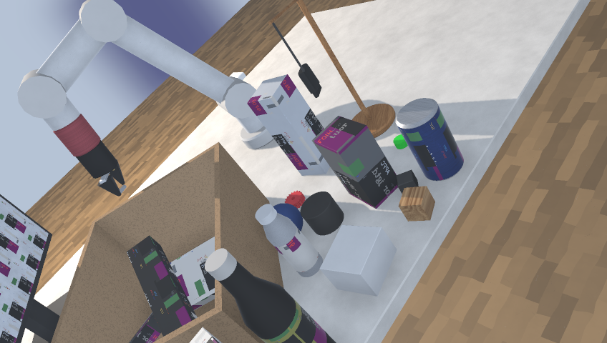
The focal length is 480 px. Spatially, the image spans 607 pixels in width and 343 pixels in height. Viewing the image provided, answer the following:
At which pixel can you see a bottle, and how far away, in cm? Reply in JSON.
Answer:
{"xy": [265, 304], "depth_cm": 53.0}

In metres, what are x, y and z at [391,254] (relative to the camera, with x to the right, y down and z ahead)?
(0.127, 0.119, 0.686)

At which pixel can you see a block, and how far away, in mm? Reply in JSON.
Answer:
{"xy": [406, 180], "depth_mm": 751}

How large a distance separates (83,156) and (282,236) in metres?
0.54

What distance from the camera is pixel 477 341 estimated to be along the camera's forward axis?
1.37m

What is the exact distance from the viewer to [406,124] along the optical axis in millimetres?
690

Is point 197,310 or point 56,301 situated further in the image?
point 56,301

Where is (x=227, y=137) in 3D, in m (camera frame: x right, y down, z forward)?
(-0.207, -0.092, 1.293)

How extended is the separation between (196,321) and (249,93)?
0.64m

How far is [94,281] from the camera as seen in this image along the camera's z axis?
2.702 feet

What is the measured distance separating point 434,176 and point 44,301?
3.286 feet

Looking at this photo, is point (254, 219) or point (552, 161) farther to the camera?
point (552, 161)

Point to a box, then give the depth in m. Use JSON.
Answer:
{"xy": [160, 286], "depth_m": 0.719}

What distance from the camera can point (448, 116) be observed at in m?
0.85

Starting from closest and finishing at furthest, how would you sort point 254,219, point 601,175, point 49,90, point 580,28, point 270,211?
point 270,211 → point 254,219 → point 49,90 → point 601,175 → point 580,28

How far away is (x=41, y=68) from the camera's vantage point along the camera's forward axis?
0.92 m

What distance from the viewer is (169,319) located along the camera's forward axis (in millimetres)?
680

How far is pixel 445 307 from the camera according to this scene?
150.3cm

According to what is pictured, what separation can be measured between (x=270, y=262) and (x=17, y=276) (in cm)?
60.0

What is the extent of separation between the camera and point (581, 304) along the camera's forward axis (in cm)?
129.6
